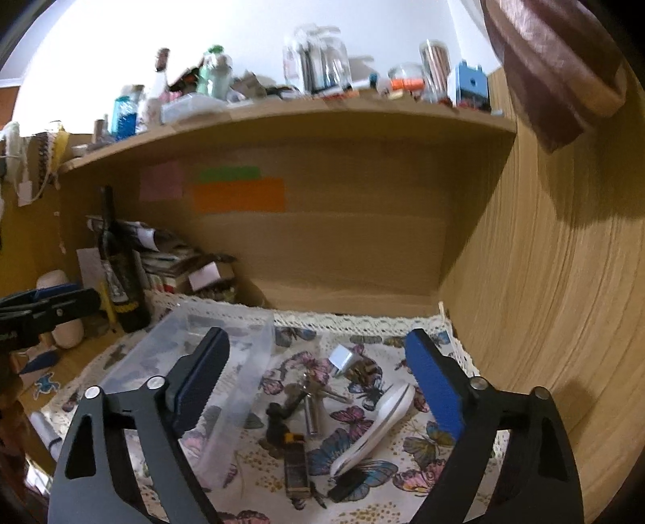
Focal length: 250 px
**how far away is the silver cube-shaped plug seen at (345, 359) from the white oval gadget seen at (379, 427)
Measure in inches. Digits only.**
4.4

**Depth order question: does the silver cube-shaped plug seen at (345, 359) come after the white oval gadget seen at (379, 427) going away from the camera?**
yep

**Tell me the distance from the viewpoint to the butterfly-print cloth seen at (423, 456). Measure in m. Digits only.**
0.191

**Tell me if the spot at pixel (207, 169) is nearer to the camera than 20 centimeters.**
nope

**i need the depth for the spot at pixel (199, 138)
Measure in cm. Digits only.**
28.6

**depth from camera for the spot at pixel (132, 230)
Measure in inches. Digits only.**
15.1

